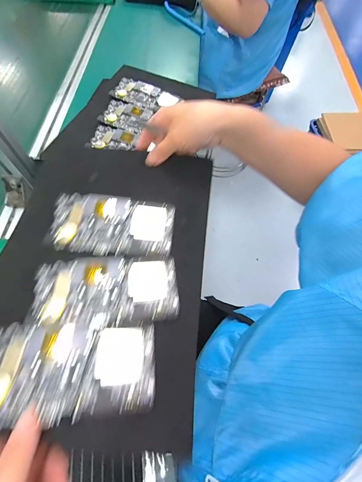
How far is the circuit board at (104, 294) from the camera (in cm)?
26.2
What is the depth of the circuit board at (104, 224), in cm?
30.8
